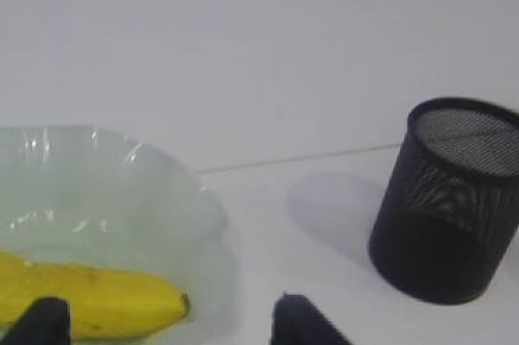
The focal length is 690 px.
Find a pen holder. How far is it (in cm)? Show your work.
Position in the image: (459, 203)
Edge pixels: (400, 291), (499, 106)
Size in pixels = √((499 - 400)² + (291 - 106)²) = 210 px
Real size ≈ 13.2 cm
Depth = focal length × real size / size in pixels = 690 × 13.2 / 210 = 43.4 cm
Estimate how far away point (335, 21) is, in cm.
74.8
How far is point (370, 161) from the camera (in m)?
0.555
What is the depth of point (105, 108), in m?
0.592
